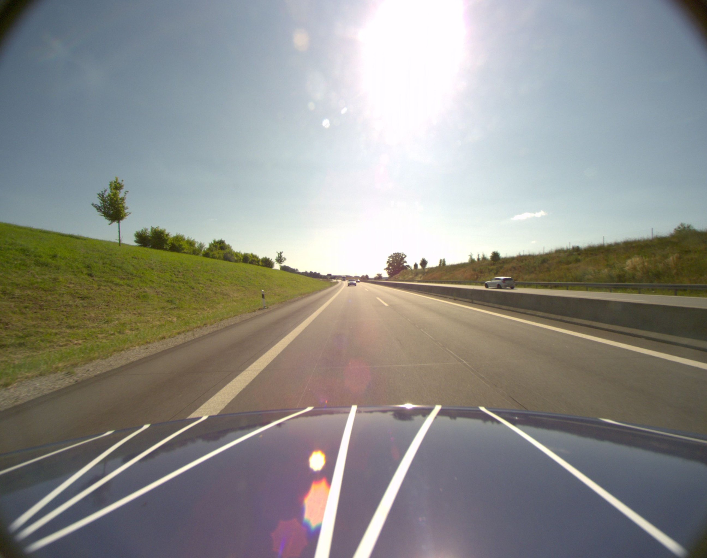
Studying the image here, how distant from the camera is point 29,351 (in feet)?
21.7

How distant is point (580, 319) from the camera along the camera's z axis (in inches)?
281

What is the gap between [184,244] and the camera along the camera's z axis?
28377 millimetres

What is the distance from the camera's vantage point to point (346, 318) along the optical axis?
402 inches

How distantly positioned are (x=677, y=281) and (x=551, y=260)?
16.6 meters

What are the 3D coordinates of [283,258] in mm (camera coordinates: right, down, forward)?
(-18323, -6129, 64087)

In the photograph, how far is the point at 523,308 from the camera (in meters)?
9.62

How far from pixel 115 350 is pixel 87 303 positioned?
527 cm

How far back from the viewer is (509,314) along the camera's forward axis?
9.97 metres

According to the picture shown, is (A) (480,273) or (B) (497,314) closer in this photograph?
(B) (497,314)

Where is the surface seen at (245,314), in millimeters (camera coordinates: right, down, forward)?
(-5669, 1708, 12888)

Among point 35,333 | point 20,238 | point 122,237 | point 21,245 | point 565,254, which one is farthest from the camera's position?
point 565,254

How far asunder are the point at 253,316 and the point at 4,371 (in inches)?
275

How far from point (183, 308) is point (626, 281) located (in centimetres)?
3559

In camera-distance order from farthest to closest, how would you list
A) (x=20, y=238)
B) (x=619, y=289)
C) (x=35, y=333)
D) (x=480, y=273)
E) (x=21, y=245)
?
(x=480, y=273) > (x=619, y=289) > (x=20, y=238) > (x=21, y=245) > (x=35, y=333)

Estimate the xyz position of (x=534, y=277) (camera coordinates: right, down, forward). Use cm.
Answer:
(2534, -66, 3504)

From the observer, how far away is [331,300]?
19065 mm

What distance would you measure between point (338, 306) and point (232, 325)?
20.8ft

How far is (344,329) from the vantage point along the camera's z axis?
8.11 metres

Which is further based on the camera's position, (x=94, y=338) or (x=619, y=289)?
(x=619, y=289)

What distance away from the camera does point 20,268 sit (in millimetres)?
9123

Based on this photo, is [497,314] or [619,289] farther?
[619,289]

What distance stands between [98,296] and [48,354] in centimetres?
439
